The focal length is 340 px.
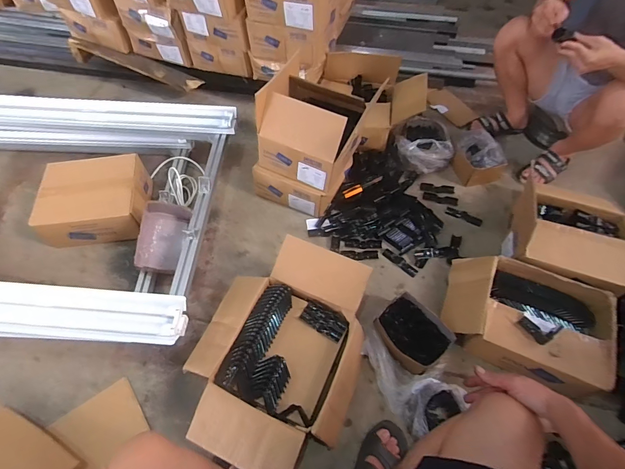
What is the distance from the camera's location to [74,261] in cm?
111.5

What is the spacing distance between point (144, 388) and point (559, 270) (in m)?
1.272

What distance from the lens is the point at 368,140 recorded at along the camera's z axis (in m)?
1.362

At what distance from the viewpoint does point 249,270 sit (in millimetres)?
1172

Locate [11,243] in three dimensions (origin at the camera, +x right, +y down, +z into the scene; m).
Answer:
(-1.032, 0.030, 1.136)

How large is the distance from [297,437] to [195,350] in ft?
1.148

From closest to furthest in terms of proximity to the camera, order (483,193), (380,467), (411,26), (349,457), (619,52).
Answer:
(380,467)
(349,457)
(619,52)
(483,193)
(411,26)

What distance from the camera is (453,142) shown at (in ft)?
4.690

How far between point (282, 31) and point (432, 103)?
0.840m

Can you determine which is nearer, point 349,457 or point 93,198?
point 349,457

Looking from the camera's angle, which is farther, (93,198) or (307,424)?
(93,198)

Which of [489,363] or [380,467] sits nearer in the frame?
[380,467]

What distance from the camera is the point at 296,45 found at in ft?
4.134

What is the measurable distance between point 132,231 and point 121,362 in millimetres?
410

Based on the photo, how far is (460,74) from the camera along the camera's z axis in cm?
171.6

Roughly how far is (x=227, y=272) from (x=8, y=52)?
5.922ft

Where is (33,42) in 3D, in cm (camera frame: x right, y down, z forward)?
(-151.3, -103.9, 183.5)

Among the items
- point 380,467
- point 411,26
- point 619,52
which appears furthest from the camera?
point 411,26

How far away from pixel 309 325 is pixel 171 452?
1.658 ft

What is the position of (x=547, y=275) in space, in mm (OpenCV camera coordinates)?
(723, 127, 1092)

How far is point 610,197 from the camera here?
5.330ft

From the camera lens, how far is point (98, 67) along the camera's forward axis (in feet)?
5.179

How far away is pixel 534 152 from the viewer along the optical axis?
4.918ft
